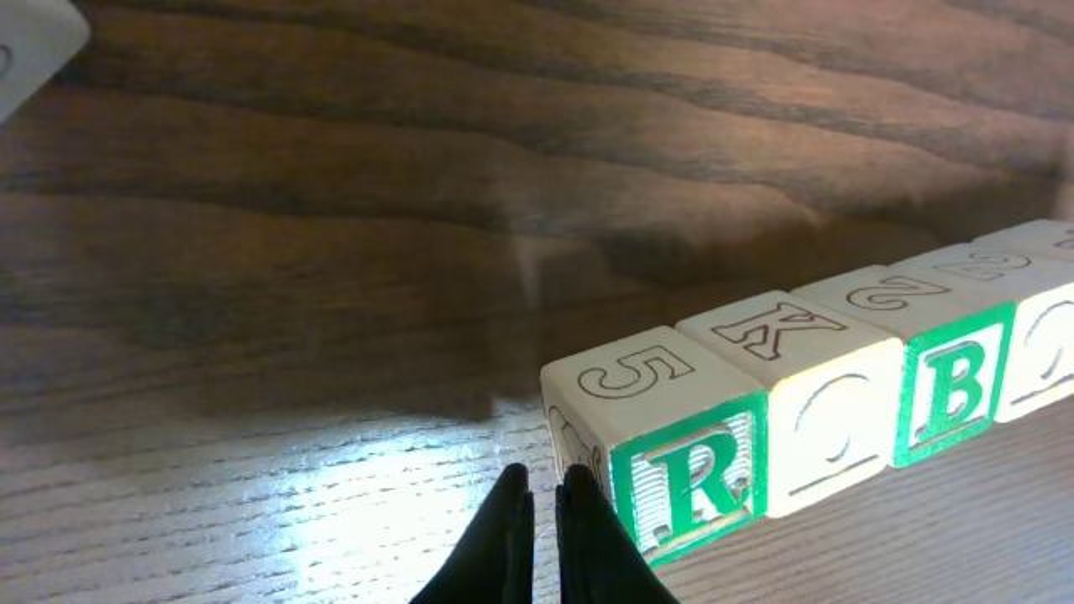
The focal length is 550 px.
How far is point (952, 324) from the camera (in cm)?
10.0
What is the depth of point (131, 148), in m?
0.07
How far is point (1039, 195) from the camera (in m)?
0.15
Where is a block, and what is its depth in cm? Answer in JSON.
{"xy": [823, 358], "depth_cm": 9.3}
